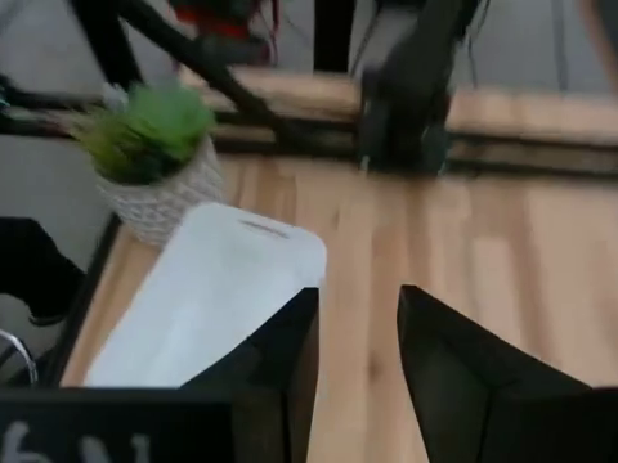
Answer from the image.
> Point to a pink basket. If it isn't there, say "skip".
skip
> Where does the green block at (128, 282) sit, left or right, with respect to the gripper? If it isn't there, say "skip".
skip
